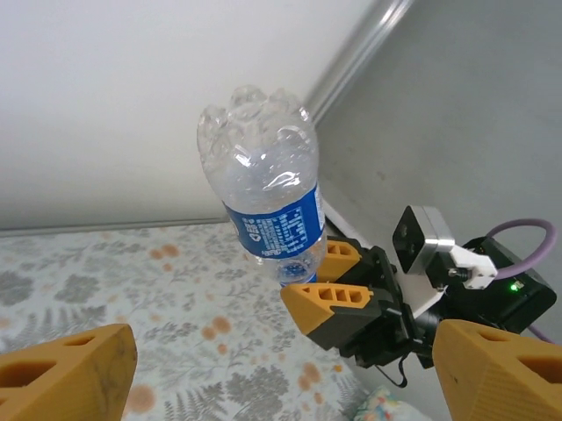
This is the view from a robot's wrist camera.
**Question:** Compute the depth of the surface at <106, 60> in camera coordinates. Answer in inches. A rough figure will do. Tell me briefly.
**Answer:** The surface at <106, 60> sits about 20 in away.

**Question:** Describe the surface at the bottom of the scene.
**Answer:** It is a pale surface printed with grey leaf shapes and orange spots.

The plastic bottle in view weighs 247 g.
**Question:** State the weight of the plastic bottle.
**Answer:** 247 g

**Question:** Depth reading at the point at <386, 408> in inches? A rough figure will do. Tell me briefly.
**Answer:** Somewhere near 27 in.

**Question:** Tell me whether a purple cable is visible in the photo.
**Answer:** Yes, a purple cable is visible at the right side.

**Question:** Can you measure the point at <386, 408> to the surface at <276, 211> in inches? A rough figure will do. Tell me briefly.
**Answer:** Around 27 in.

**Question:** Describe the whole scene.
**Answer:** A black robot arm with an orange-tipped gripper holds an upside-down clear plastic bottle with a blue label. Below is a pale surface with a grey and orange leafy pattern, with plain light-coloured panels behind it. Parts of two more orange gripper fingers show at the lower corners.

